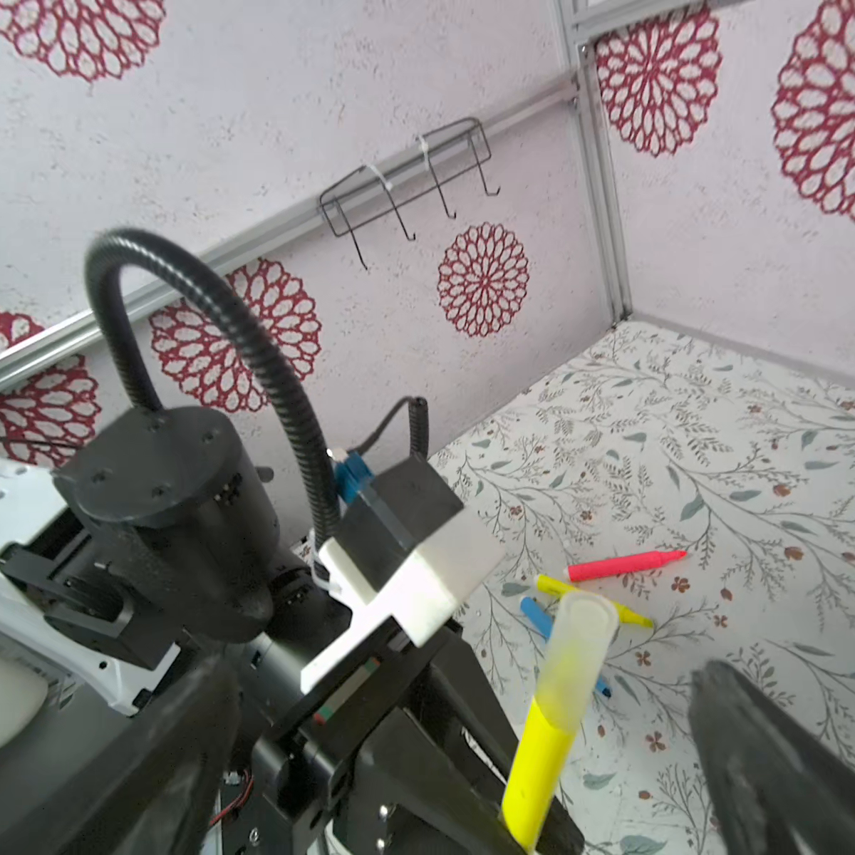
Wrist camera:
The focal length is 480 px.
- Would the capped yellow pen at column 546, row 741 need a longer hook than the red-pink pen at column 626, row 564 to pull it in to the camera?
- no
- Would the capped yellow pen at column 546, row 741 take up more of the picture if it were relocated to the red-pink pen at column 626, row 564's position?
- no
